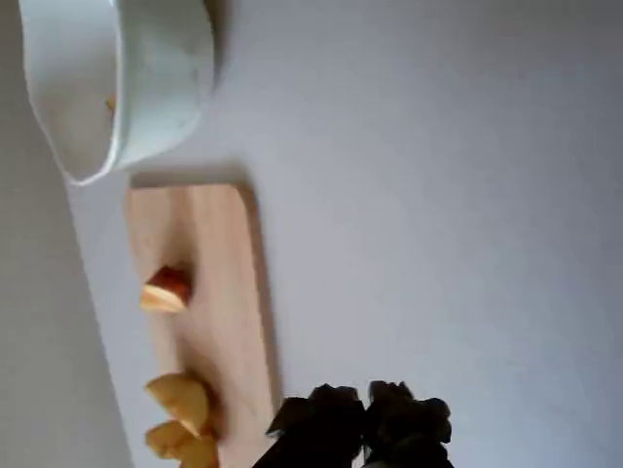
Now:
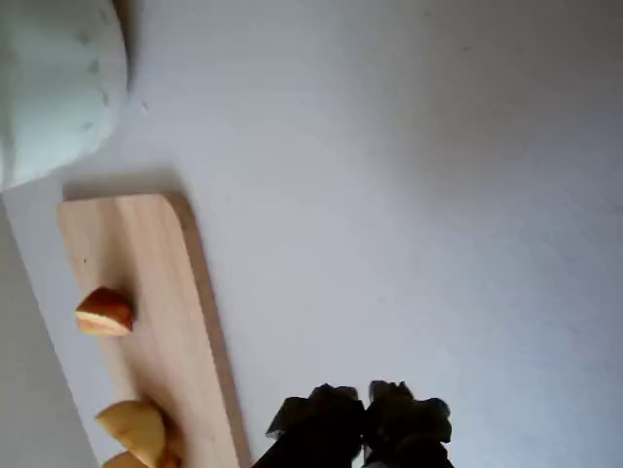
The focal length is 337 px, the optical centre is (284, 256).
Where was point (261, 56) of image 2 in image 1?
[341, 61]
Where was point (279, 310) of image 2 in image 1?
[333, 293]
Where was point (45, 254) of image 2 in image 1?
[104, 238]
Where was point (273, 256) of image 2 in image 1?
[332, 242]
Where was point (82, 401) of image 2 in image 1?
[121, 379]
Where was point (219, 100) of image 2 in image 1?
[296, 100]
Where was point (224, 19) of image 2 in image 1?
[309, 28]
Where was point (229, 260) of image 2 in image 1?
[288, 245]
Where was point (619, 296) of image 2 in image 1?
out of view
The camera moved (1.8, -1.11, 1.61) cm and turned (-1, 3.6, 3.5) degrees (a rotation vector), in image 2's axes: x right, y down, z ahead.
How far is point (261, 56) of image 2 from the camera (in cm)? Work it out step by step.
In image 1: (341, 61)
Lens distortion: small
With the camera's turn undone = (341, 61) rotated by (1, -3.6, -3.5) degrees = (308, 52)
Parallax in x = 308 - 261 = 47 px
Pixels from centre = 308 - 284 = 24 px
Depth = (focal length * move right - pixels from centre * move ahead) / parallax = (337 * 1.8 - 24 * 1.61) / 47 = (606.6 - 38.64) / 47 = 567.96 / 47 = 12.1 cm
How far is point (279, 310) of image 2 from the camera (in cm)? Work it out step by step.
In image 1: (333, 293)
Lens distortion: small
With the camera's turn undone = (333, 293) rotated by (1, -3.6, -3.5) degrees = (313, 284)
Parallax in x = 313 - 279 = 34 px
Pixels from centre = 313 - 284 = 29 px
Depth = (focal length * move right - pixels from centre * move ahead) / parallax = (337 * 1.8 - 29 * 1.61) / 34 = (606.6 - 46.69) / 34 = 559.91 / 34 = 16.5 cm
